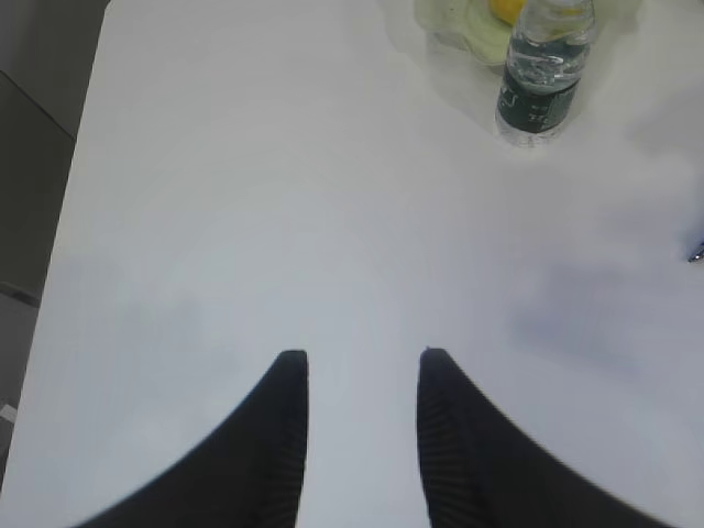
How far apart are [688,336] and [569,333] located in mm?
86

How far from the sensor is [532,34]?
1.288ft

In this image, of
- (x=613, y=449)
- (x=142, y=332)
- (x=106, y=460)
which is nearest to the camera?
(x=613, y=449)

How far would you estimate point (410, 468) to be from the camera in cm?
40.1

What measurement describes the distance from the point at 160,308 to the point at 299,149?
0.640 ft

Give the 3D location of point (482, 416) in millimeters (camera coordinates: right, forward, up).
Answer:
(21, 89, -28)

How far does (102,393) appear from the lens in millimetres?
453

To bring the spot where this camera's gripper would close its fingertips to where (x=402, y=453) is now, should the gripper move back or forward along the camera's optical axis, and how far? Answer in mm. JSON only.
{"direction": "forward", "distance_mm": 285}

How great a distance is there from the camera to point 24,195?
1.089 metres

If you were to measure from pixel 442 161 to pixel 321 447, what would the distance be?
26.9 cm

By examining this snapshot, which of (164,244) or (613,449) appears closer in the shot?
(613,449)

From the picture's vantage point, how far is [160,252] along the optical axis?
0.498m

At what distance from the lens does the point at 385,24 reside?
57.1 cm

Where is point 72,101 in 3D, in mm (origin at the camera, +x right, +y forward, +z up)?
(-628, 1219, 322)

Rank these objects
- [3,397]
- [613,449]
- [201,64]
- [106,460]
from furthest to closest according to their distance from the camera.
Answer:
[3,397] > [201,64] > [106,460] > [613,449]

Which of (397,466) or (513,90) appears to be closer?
(397,466)

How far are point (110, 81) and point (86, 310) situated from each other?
257 mm

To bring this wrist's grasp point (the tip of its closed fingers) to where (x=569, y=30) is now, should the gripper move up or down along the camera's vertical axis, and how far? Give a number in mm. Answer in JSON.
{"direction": "up", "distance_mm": 183}

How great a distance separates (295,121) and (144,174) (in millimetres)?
157

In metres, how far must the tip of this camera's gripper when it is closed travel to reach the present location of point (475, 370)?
0.322

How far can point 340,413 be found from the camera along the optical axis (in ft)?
1.385

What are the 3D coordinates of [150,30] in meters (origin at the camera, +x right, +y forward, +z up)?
(-0.227, 0.610, 0.241)

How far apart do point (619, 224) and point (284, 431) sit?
43.6 centimetres

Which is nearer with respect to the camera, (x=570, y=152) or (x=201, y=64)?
(x=570, y=152)

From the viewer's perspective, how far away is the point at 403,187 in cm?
49.3

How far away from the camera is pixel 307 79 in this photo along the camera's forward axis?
1.822ft

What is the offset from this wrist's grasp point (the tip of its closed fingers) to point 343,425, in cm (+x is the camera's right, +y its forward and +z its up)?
(-1.0, 29.8, -10.7)
